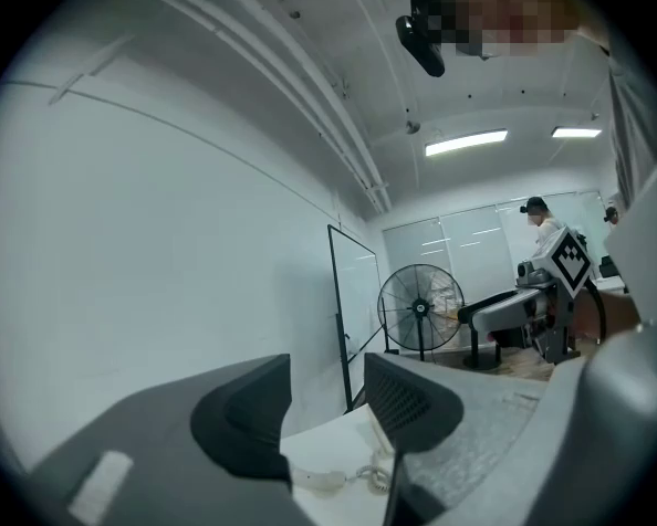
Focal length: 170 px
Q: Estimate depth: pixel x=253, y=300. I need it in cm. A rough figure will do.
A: Approx. 81 cm.
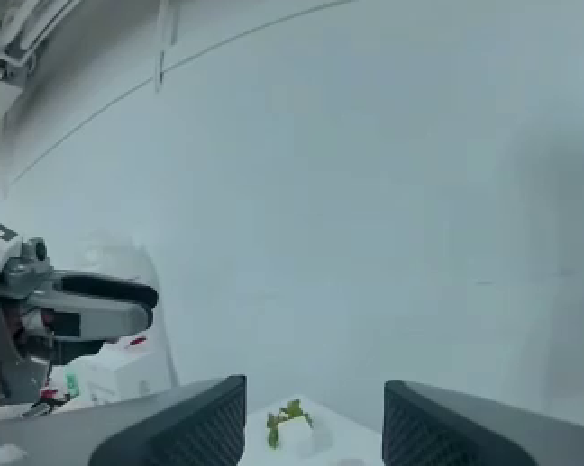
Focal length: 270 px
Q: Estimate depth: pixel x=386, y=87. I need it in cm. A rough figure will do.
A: Approx. 80 cm.
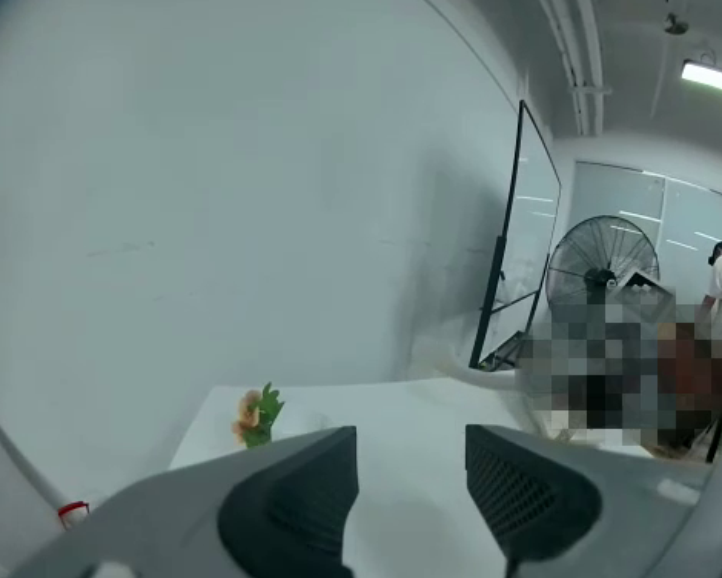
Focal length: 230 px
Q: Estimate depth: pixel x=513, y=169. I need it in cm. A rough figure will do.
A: Approx. 71 cm.
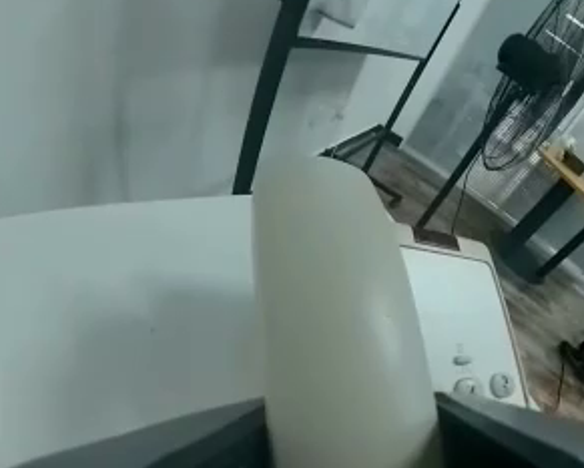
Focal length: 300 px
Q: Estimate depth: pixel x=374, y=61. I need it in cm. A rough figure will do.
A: Approx. 148 cm.
